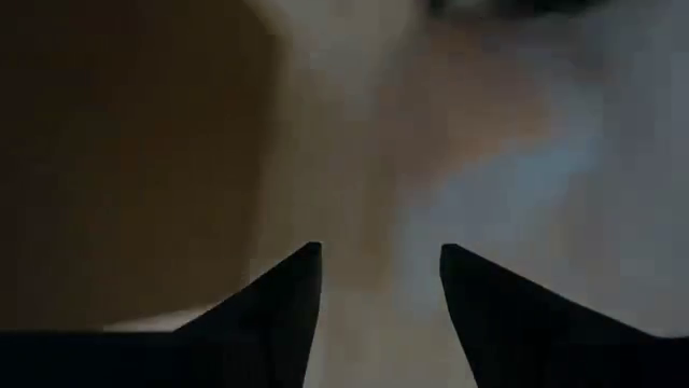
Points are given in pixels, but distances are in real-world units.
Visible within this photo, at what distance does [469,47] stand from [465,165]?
0.304ft

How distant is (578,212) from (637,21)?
138 mm

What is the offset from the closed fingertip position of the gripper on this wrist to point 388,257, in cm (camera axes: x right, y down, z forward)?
(2.0, 2.6, 15.0)

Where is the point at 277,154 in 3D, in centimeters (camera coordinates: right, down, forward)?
(-6.1, -3.6, 30.2)

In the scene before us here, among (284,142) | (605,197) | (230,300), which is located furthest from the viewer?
(284,142)

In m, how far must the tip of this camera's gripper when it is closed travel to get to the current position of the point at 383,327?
0.16

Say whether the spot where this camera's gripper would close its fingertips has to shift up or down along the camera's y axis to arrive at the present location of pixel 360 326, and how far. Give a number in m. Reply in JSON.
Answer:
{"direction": "down", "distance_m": 0.076}

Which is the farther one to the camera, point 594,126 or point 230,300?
point 594,126

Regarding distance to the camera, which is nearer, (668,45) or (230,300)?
(230,300)

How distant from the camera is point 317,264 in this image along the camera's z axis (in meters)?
0.10

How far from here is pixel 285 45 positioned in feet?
1.03

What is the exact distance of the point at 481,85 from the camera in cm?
25.9

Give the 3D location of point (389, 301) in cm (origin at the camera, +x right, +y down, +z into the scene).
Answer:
(3.0, 7.6, 25.4)

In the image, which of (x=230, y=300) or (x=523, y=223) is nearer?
(x=230, y=300)

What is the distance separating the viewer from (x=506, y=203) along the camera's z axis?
241 millimetres

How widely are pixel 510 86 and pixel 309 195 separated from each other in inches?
6.82

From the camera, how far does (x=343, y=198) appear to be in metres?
0.28

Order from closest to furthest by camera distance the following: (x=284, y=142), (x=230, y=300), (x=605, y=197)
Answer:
(x=230, y=300) < (x=605, y=197) < (x=284, y=142)

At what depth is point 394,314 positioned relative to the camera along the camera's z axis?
25.1 centimetres

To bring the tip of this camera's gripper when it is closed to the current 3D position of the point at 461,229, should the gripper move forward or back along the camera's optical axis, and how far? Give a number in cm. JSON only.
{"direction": "forward", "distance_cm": 13.8}

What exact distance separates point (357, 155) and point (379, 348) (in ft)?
0.48

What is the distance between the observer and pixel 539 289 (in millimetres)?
74

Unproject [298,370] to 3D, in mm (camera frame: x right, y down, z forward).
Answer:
(-11, 39, 78)

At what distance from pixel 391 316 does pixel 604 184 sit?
0.550ft

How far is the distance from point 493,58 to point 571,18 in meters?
0.06

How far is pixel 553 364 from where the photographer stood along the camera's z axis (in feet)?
0.19

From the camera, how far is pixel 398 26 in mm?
287
